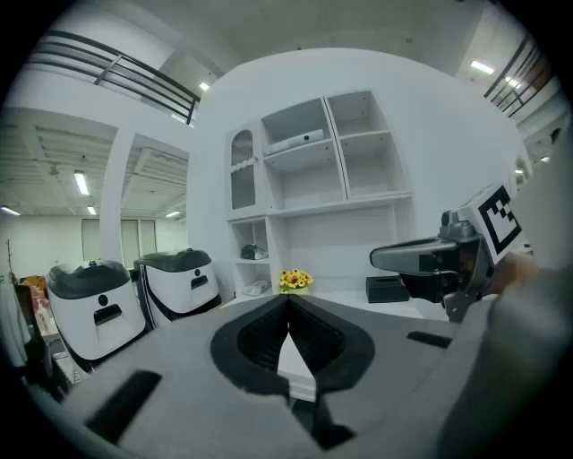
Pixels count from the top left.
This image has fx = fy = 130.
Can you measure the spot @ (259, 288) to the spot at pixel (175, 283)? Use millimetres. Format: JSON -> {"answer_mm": 565}
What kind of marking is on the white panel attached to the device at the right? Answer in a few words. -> A black-and-white square fiducial marker
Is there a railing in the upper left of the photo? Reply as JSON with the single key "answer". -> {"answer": "yes"}
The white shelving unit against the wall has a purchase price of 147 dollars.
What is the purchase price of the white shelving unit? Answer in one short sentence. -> The white shelving unit's purchase price is 147 dollars.
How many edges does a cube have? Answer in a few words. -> Twelve edges
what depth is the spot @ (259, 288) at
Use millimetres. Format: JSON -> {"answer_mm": 824}
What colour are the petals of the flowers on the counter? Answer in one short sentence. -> The petals are yellow.
